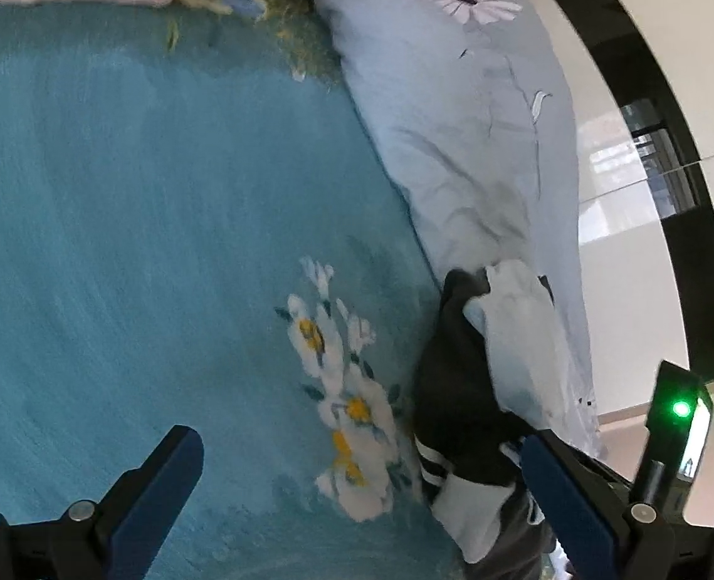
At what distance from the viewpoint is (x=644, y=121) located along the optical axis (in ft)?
8.854

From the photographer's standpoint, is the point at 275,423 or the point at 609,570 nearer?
the point at 609,570

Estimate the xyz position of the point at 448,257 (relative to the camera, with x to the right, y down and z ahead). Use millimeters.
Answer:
(105, -38, 436)

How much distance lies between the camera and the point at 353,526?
0.722 feet

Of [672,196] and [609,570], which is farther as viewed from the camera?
[672,196]

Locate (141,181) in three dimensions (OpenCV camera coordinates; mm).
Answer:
(-117, -61, 181)

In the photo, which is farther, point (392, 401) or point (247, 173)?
point (392, 401)

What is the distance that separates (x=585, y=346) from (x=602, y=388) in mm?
732

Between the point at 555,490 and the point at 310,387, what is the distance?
179mm

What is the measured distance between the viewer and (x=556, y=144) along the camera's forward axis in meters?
0.744

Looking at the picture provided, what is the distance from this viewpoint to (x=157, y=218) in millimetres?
185

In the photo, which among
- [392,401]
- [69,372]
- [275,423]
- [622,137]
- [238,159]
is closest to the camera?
[69,372]

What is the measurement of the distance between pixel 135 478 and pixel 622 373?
1937 millimetres

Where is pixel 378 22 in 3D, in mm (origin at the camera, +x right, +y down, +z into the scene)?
(27, -335, 398)

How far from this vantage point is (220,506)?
0.524 feet

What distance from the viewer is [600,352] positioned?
58.99 inches

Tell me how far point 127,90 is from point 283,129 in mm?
141

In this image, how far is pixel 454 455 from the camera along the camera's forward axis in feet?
0.869

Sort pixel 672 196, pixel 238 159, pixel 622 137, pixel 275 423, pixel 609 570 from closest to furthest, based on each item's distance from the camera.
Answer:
1. pixel 609 570
2. pixel 275 423
3. pixel 238 159
4. pixel 622 137
5. pixel 672 196

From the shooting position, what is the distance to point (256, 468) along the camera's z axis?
0.607 ft

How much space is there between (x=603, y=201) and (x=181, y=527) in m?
1.697

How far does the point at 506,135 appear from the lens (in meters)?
0.714

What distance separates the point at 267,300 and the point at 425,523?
225 millimetres
